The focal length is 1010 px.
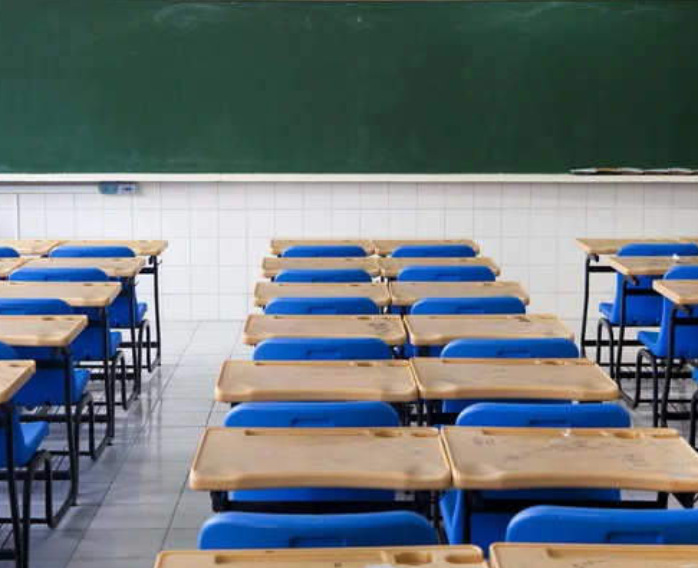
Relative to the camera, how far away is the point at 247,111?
797cm

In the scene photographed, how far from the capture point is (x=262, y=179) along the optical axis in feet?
26.2

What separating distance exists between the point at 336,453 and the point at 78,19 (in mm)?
6167

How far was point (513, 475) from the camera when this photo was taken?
2.42 metres

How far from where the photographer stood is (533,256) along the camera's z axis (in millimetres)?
8287

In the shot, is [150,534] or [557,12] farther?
[557,12]

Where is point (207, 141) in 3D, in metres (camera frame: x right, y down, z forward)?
(-1.12, -1.13, 7.98)

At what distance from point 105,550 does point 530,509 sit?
7.51ft

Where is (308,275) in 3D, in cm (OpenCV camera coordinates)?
(-22, -5, 534)

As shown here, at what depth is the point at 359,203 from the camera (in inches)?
322

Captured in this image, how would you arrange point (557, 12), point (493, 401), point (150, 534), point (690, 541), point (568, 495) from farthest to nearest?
point (557, 12), point (150, 534), point (493, 401), point (568, 495), point (690, 541)

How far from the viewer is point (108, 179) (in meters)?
7.96

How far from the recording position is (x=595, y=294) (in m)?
8.39

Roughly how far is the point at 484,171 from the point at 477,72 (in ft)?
2.56

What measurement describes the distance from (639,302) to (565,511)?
4061mm

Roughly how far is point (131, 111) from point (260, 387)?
5.23 metres

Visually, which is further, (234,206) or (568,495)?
(234,206)

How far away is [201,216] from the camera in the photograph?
26.8 feet

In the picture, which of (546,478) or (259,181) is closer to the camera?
(546,478)

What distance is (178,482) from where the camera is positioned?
4.66 metres

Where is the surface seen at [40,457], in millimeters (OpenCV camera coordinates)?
(-1160, 654, 3800)

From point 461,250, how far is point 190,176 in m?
2.62

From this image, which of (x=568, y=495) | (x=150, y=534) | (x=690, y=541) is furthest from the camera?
(x=150, y=534)
